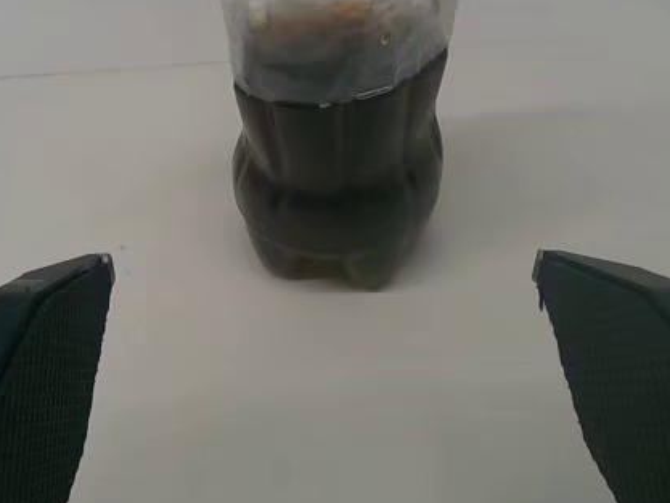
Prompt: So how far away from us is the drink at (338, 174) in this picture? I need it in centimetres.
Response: Around 17.7 cm

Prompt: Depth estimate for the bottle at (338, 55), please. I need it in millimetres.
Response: Around 153 mm

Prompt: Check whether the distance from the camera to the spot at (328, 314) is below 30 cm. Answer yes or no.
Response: Yes

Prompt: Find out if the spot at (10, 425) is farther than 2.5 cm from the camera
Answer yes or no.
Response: Yes

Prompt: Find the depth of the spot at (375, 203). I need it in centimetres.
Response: Around 18.6 cm

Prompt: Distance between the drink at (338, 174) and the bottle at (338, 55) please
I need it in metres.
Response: Around 0.036 m

